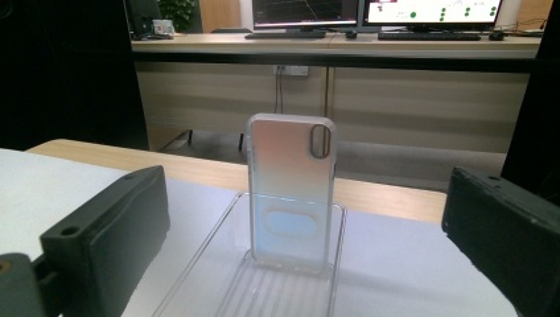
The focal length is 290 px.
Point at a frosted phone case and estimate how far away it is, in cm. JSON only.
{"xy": [291, 140], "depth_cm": 23.4}
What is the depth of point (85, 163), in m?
0.525
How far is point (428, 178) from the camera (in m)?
1.650
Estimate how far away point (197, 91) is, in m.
1.581
